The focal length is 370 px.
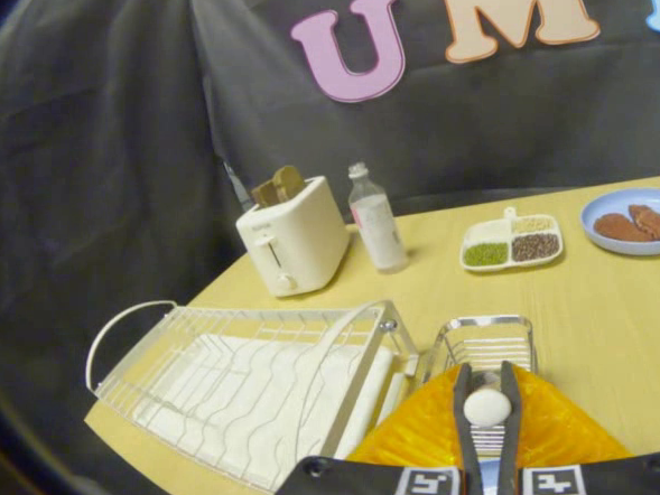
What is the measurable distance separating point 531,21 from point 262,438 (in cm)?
93.2

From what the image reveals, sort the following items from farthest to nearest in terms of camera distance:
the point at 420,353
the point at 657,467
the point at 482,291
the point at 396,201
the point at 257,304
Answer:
the point at 396,201 → the point at 257,304 → the point at 482,291 → the point at 420,353 → the point at 657,467

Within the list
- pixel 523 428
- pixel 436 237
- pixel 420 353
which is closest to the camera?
pixel 523 428

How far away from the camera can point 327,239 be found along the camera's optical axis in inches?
25.60

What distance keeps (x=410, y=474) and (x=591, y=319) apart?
1.178 feet

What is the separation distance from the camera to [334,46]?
79.1cm

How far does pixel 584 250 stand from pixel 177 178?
3.372 ft

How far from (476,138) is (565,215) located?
0.326 meters

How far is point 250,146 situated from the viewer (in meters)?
1.041

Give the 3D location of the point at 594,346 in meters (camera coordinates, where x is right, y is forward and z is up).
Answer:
(0.252, 0.285, -0.123)

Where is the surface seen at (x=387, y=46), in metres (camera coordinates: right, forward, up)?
(0.086, 0.729, 0.525)

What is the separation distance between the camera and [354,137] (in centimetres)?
88.7

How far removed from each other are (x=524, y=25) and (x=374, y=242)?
0.598 m

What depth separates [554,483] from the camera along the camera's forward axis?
0.179 feet

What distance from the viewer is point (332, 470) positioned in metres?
0.077

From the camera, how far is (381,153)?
876 millimetres

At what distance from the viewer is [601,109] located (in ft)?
1.794

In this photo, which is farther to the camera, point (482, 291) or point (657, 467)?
point (482, 291)

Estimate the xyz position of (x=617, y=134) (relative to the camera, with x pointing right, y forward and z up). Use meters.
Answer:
(0.571, 0.548, 0.275)

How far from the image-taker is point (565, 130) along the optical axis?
61.6 centimetres

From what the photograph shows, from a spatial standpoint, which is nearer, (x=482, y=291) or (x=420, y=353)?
(x=420, y=353)

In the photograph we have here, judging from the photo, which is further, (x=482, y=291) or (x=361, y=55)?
(x=361, y=55)

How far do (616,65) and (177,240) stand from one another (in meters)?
1.194
